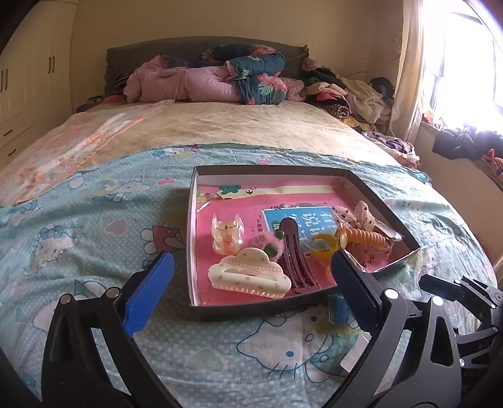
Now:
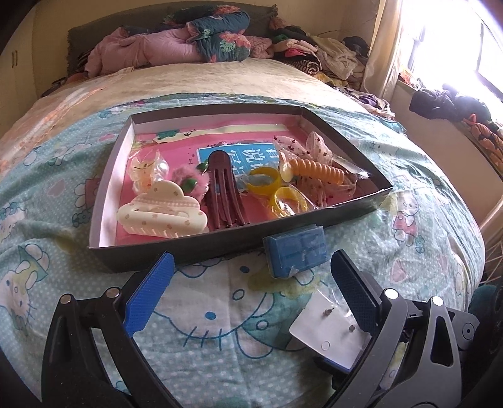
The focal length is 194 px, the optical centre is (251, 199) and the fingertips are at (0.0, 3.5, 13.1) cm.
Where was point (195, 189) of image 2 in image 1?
[277, 255]
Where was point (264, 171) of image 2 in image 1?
[323, 236]
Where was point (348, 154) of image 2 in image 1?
[385, 218]
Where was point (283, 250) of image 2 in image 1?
[345, 305]
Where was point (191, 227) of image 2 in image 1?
[280, 289]
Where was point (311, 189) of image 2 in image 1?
[359, 253]
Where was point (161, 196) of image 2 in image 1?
[249, 260]
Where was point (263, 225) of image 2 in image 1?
[331, 288]
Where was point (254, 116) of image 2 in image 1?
[306, 177]
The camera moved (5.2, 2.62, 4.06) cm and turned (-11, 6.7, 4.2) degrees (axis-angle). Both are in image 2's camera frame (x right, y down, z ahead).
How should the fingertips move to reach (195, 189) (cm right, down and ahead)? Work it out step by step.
In image 1: (277, 255)
Lens distortion: small
Without the rotation = (277, 255) rotated by (11, -6.7, -4.2) degrees = (256, 215)
Shift in x = 256 − 195 = 61 px
Pixels from centre = 256 − 251 = 5 px
Depth = (focal length × move right − pixels from centre × move ahead) / shift = (194 × 5.2 − 5 × 4.06) / 61 = (1008.8 − 20.3) / 61 = 988.5 / 61 = 16.2 cm
Right of the camera = (x − centre x) × depth / focal length = (195 − 251) × 16.2 / 194 = -4.7 cm
Down from the camera = (y − centre y) × depth / focal length = (189 − 199) × 16.2 / 194 = -0.8 cm
From the fingertips = (right, down, depth) − fingertips = (-4.7, -0.8, 16.2) − (0.0, 3.5, 13.1) = (-4.7, -4.3, 3.1) cm
If I closed now, would that point be between the fingertips? no
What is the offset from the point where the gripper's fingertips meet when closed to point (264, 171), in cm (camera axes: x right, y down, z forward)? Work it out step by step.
In image 1: (323, 236)
Lens distortion: too large to triangulate
Depth ≈ 20.4 cm
Right of the camera = (x − centre x) × depth / focal length = (264 − 251) × 20.4 / 194 = 1.4 cm
Down from the camera = (y − centre y) × depth / focal length = (171 − 199) × 20.4 / 194 = -2.9 cm
From the fingertips = (right, down, depth) − fingertips = (1.4, -2.9, 20.4) − (0.0, 3.5, 13.1) = (1.4, -6.4, 7.3) cm
If I closed now, would that point be between the fingertips? no
